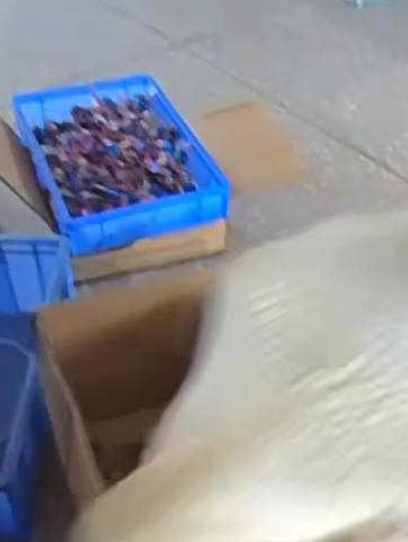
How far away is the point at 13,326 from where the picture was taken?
1307 millimetres

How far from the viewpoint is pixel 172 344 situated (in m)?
1.09

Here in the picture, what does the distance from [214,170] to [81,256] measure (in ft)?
0.91

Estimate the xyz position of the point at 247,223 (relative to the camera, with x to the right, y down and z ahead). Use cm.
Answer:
(9.4, -10.0, 160.4)

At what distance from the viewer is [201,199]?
1.25 metres

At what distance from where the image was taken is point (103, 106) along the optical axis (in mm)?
1467

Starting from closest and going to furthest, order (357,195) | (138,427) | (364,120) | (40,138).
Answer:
(138,427) < (40,138) < (357,195) < (364,120)

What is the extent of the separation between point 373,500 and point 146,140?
50.50 inches

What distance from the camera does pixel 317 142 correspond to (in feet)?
5.67

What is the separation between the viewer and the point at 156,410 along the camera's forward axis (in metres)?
1.17

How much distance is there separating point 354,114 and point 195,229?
0.71 metres

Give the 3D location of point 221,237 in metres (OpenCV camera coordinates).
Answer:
(0.032, -0.060, 1.365)

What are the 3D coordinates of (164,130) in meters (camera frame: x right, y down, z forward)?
(-0.070, -0.252, 1.385)

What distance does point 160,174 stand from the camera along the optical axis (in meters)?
1.34

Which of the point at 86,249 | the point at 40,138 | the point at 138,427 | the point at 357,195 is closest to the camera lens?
the point at 138,427

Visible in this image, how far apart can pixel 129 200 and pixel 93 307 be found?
0.35 m

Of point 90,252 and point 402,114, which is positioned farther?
point 402,114

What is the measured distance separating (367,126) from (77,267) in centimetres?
88.0

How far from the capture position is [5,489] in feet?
2.98

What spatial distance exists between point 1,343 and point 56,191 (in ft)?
0.89

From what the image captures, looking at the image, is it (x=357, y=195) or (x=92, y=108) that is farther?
(x=357, y=195)

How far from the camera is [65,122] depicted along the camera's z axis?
4.761ft

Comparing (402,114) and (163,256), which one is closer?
(163,256)
